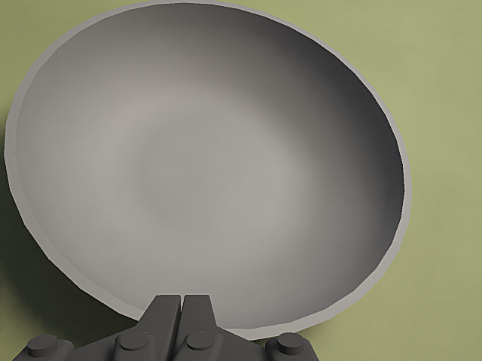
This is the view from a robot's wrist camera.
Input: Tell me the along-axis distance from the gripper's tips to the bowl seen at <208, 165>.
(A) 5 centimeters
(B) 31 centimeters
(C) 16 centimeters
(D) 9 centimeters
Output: D
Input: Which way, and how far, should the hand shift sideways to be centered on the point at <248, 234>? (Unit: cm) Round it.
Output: 2 centimeters right
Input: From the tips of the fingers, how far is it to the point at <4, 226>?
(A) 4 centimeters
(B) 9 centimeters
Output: B
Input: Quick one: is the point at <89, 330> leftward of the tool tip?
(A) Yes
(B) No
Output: A
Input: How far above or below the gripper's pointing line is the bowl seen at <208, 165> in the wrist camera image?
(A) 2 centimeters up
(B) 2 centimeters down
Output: A
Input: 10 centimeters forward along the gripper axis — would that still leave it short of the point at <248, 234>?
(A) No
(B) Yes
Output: A
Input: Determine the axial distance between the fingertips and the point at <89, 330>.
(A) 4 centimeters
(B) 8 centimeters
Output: A
